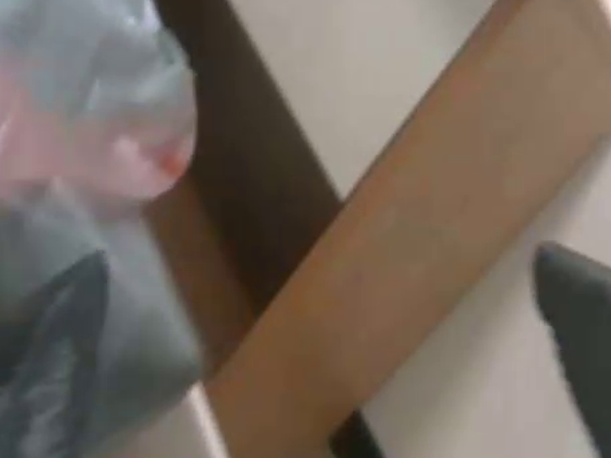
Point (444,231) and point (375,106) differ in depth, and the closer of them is point (375,106).
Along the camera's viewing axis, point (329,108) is 426 mm out.
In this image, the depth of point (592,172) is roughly 652 mm.
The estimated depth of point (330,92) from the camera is 426 mm.
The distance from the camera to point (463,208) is 528 mm.
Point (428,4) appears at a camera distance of 392 mm.
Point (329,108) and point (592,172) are 349 mm apart.
